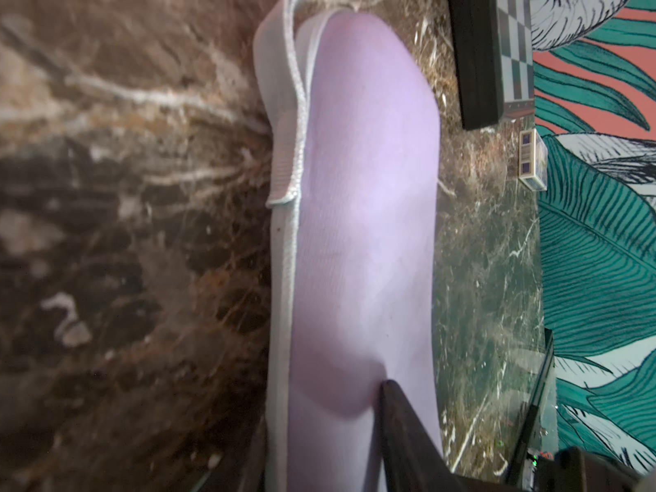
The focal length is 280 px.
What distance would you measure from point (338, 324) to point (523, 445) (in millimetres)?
432

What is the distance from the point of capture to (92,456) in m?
0.07

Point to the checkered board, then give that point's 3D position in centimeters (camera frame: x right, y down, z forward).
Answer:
(511, 55), at (16.0, -15.6, 24.0)

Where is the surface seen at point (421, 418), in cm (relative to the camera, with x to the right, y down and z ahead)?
(4.4, 7.6, 13.3)

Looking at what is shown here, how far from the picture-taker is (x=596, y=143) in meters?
0.47

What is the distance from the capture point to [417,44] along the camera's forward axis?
0.18 m

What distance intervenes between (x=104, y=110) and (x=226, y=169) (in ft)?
0.11

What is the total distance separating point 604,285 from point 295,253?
0.66 meters

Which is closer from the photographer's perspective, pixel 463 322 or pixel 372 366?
pixel 372 366

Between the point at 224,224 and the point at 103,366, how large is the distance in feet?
0.16

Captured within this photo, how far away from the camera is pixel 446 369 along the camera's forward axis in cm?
21.9

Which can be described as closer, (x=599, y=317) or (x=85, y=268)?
(x=85, y=268)

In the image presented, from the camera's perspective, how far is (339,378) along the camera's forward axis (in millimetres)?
87

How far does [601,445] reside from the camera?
1.890ft

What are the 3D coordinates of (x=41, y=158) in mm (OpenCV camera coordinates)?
(-66, -19, 61)

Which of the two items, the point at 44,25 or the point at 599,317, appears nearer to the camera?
the point at 44,25

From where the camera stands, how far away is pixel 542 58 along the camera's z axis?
0.50m

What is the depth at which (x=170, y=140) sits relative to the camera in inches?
3.15
